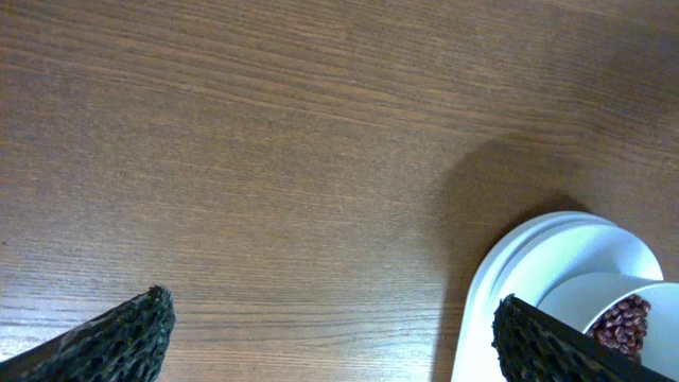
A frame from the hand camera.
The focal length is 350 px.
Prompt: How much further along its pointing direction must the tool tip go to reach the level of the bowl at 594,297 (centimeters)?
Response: Around 8.3 cm.

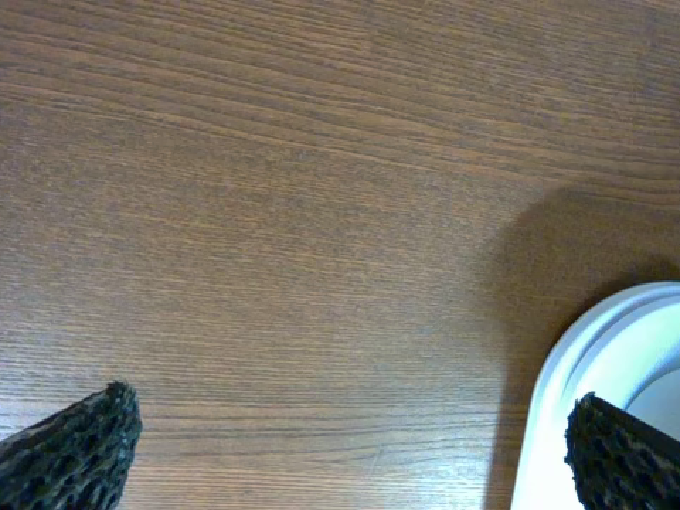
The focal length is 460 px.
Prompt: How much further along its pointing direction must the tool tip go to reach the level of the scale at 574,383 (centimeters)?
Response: Around 11.5 cm.

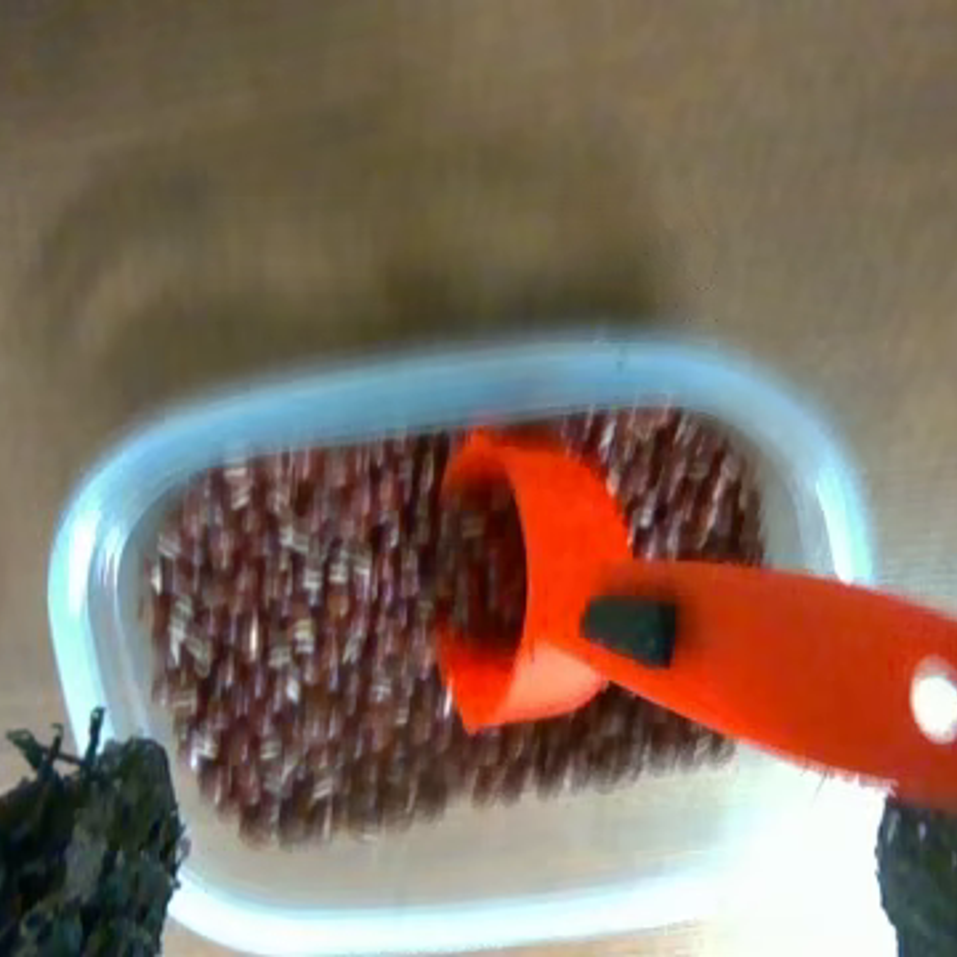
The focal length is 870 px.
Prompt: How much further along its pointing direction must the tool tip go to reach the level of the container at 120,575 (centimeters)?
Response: Around 7.6 cm.

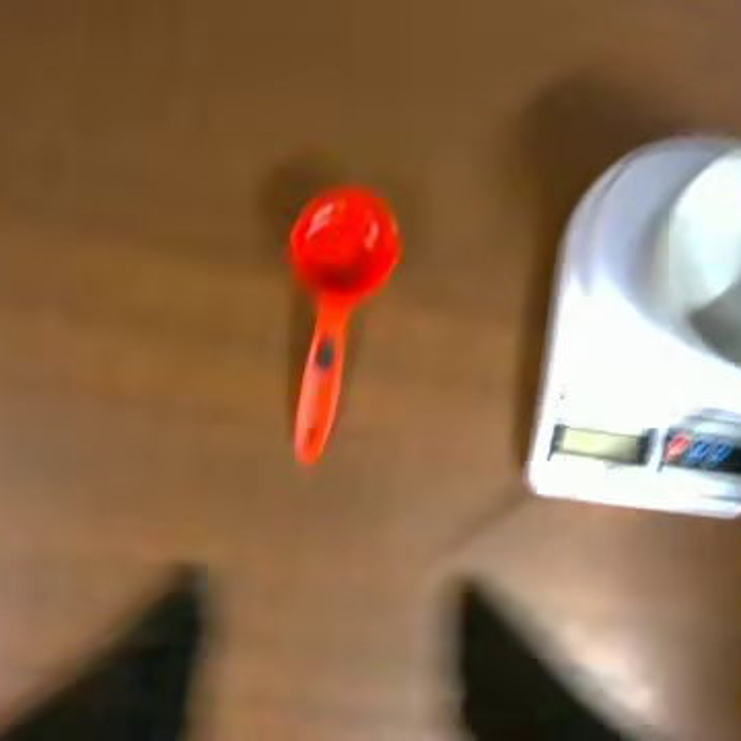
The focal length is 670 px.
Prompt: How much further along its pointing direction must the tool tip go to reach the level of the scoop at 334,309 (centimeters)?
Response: Around 31.1 cm.

